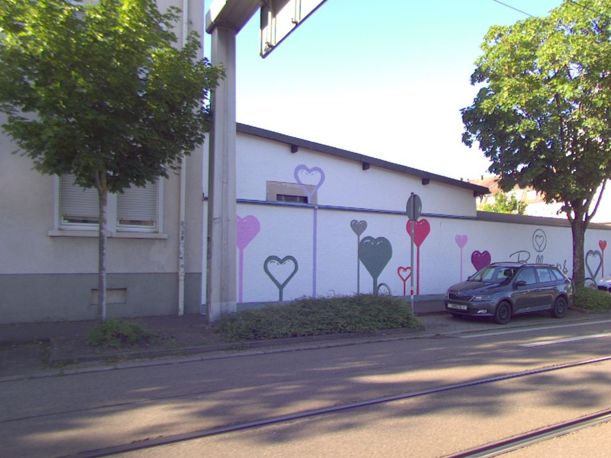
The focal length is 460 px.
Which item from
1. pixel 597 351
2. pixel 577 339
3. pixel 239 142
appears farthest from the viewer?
pixel 239 142

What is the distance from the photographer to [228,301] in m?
9.65

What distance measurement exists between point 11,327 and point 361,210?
30.4 ft

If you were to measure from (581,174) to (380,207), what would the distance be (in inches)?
252

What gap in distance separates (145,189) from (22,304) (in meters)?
3.50

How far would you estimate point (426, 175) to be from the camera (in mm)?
15658

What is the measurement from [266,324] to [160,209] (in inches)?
166

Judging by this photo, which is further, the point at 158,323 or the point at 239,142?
the point at 239,142

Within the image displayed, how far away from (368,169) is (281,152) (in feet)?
10.1

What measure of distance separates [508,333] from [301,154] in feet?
24.0

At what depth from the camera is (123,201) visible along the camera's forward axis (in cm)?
1100

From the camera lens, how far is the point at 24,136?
8407 mm

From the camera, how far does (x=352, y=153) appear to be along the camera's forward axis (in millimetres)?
14162

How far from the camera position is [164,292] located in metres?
11.2

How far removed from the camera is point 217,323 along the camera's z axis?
8.96 meters

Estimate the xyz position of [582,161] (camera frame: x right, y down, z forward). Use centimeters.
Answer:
(864, -201, 1427)

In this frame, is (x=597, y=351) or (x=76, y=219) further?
(x=76, y=219)

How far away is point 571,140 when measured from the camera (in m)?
14.8

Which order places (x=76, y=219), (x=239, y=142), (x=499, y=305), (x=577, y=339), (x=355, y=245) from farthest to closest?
(x=355, y=245) > (x=239, y=142) > (x=499, y=305) > (x=76, y=219) > (x=577, y=339)

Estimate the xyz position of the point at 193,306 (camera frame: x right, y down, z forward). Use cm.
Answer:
(-277, 185, 1152)

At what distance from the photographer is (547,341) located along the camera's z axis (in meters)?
8.15

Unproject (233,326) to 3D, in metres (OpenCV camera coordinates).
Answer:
(-1.37, 1.78, 8.74)

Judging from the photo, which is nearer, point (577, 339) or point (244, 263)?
point (577, 339)
